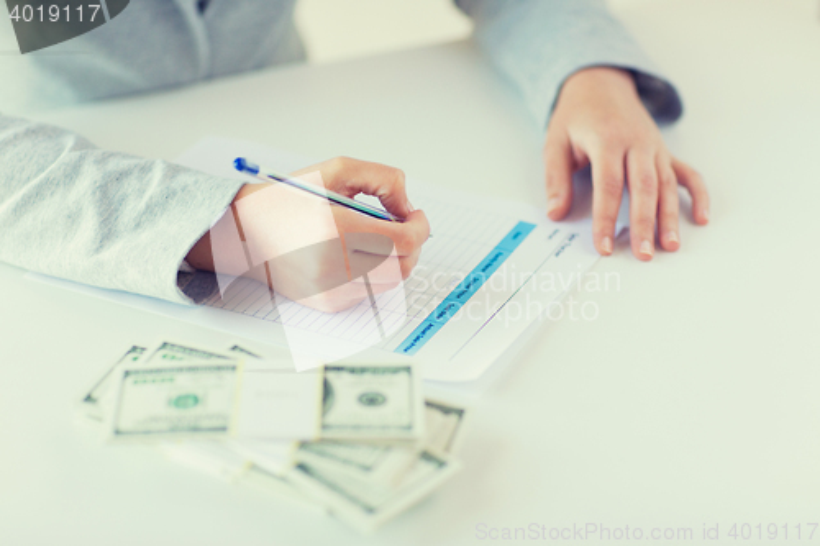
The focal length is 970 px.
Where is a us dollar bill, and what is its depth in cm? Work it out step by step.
Position in the image: (373, 495)
Edges: (291, 482), (458, 469)
Apparent span = sqrt((458 - 291)^2 + (482 - 469)^2) = 168 px
True span ≈ 7.9 cm
Depth = focal length * true span / apparent span = 970 * 7.9 / 168 = 45.6 cm
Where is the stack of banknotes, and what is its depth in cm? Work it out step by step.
Position in the image: (287, 425)
Edges: (91, 389), (458, 464)
Apparent span = sqrt((458 - 91)^2 + (464 - 389)^2) = 375 px
True span ≈ 18.3 cm
Depth = focal length * true span / apparent span = 970 * 18.3 / 375 = 47.3 cm
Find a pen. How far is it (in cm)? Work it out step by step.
Position in the image: (312, 189)
Edges: (233, 161), (400, 220)
Apparent span = sqrt((400 - 233)^2 + (220 - 161)^2) = 177 px
True span ≈ 9.9 cm
Depth = focal length * true span / apparent span = 970 * 9.9 / 177 = 54.3 cm
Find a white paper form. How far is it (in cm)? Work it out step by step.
Position in the image: (428, 305)
Edges: (84, 291), (596, 256)
Apparent span = sqrt((596 - 84)^2 + (291 - 256)^2) = 513 px
True span ≈ 31.5 cm
Depth = focal length * true span / apparent span = 970 * 31.5 / 513 = 59.6 cm
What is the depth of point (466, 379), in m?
0.54
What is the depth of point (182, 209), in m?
0.60
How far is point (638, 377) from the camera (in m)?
0.54
